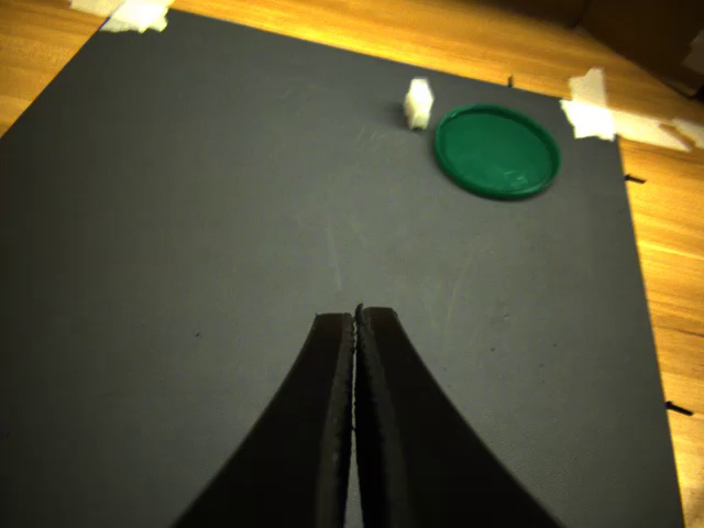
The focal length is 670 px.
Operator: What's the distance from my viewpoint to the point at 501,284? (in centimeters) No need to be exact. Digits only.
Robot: 33
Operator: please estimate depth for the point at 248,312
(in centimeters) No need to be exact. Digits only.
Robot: 30
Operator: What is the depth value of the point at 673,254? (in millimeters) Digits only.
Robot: 365
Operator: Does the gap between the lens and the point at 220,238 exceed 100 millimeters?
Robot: Yep.
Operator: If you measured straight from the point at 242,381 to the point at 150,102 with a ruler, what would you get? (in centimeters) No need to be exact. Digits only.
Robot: 19
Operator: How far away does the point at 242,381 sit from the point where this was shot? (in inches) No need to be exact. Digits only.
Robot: 11
